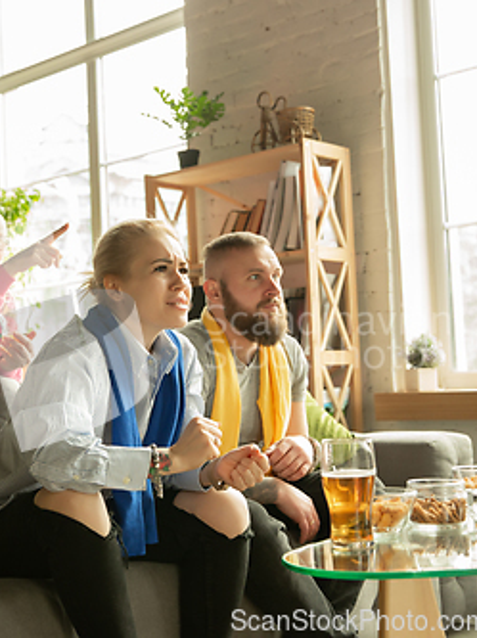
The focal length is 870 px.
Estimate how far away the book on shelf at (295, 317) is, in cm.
331.8
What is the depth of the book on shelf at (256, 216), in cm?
346.9
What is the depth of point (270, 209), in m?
3.377
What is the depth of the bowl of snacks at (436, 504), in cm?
138.1
